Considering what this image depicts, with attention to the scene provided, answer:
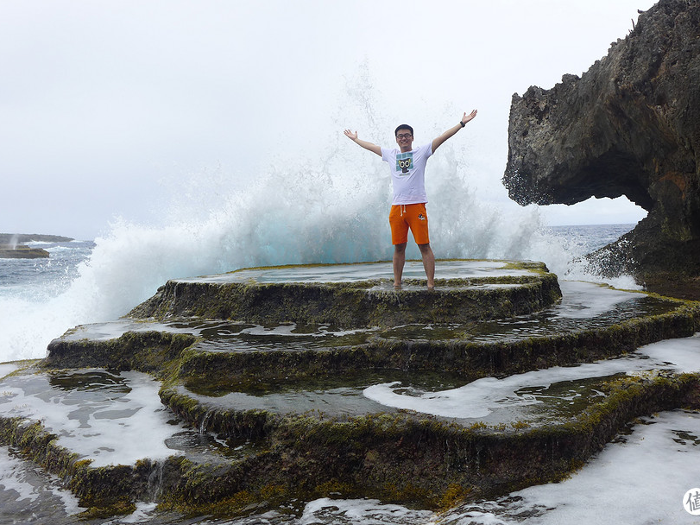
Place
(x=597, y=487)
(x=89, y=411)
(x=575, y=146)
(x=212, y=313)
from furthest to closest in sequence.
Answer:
(x=575, y=146), (x=212, y=313), (x=89, y=411), (x=597, y=487)

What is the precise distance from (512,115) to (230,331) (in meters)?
10.6

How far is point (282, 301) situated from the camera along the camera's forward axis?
553 centimetres

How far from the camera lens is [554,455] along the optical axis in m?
2.75

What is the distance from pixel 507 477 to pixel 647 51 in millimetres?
8418

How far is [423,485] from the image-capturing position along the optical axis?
2.80 m

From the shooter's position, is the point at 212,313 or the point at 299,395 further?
the point at 212,313

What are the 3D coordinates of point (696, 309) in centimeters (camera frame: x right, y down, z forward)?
(331, 45, 506)

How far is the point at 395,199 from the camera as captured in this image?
5.41 metres

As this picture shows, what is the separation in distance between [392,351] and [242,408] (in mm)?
1279

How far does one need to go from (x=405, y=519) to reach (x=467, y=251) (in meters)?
10.3

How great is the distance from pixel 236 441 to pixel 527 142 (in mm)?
11256

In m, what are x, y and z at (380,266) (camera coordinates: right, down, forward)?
(0.45, 0.06, 8.04)

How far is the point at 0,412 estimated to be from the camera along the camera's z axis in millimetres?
4122

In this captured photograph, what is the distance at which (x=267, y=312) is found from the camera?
5539mm

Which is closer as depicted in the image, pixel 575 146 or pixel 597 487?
pixel 597 487

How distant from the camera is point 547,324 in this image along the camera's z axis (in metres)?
4.55

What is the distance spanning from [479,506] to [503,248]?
1056 centimetres

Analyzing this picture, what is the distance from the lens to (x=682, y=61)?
799cm

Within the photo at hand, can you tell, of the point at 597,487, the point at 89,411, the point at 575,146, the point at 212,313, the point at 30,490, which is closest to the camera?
the point at 597,487

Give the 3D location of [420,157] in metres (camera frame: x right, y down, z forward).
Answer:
(0.70, -1.03, 5.30)

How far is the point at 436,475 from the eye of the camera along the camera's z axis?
2821mm

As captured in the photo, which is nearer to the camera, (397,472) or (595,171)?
(397,472)
